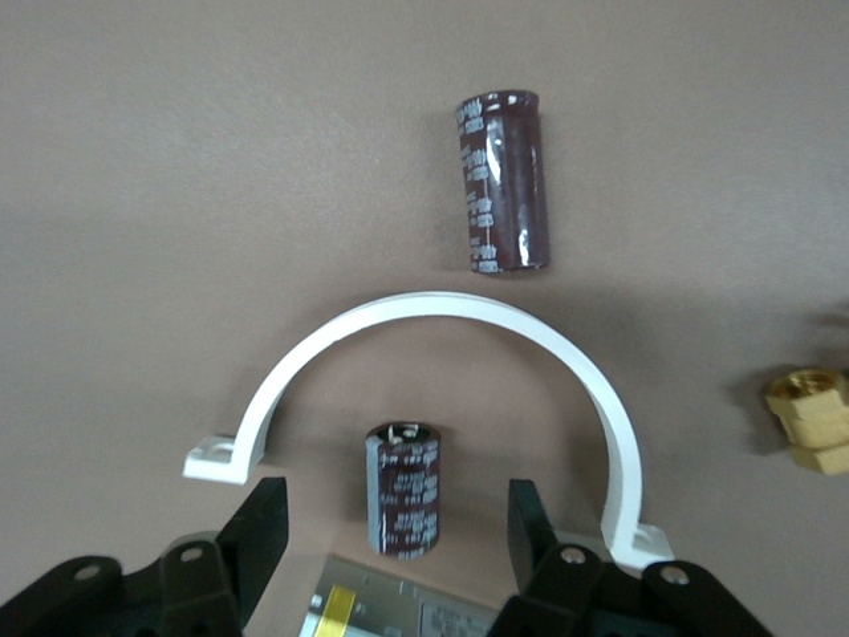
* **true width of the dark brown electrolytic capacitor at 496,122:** 0.027 m
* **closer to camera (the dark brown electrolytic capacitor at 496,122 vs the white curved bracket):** the dark brown electrolytic capacitor
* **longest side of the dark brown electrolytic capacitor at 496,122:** 0.061 m
